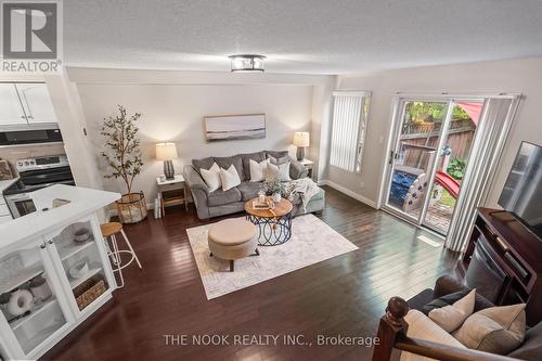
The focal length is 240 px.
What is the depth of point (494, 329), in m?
1.30
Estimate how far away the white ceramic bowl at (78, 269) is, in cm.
229.9
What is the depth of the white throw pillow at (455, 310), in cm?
147.1
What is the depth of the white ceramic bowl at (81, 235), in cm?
230.5
